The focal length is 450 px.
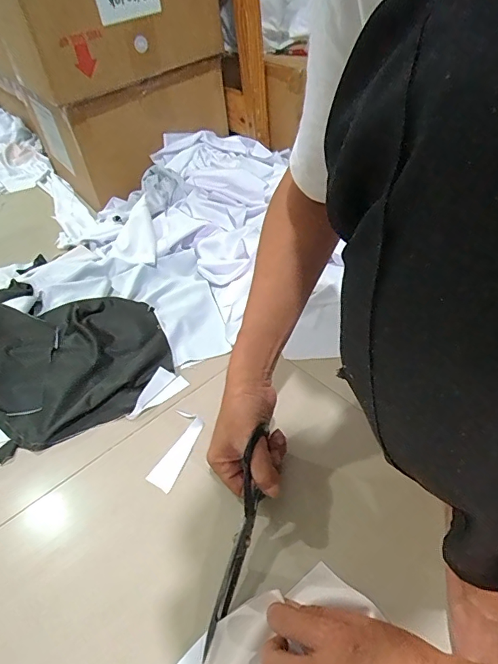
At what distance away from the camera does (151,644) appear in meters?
0.413

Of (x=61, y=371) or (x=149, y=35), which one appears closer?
(x=61, y=371)

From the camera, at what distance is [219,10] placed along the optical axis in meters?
0.933

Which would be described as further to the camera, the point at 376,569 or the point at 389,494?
the point at 389,494

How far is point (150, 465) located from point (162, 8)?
0.831 metres

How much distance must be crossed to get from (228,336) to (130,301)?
0.175 metres

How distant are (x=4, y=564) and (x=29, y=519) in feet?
0.162

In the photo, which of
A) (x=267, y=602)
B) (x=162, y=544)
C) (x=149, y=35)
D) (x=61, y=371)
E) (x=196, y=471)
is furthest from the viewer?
(x=149, y=35)

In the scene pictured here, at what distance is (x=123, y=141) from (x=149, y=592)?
843 millimetres

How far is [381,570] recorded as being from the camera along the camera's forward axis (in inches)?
17.35

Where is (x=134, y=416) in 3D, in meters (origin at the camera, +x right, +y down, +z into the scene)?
(-0.154, 0.114, 0.599)

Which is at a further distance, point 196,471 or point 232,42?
point 232,42

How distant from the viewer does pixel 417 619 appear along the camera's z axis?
1.334 feet

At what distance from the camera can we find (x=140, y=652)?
40.9 cm

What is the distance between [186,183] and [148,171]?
0.078 meters

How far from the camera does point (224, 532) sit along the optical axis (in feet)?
1.569

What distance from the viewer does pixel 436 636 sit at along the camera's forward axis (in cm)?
39.5

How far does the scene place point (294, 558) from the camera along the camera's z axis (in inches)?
17.89

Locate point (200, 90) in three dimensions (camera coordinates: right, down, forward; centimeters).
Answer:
(-10.7, -52.6, 99.6)

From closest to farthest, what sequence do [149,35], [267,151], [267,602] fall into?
[267,602] → [149,35] → [267,151]

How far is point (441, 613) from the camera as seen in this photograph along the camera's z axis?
1.332 ft

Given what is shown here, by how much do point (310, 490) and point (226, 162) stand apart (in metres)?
0.739

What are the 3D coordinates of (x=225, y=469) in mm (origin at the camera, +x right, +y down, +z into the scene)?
(-26, 150, 487)
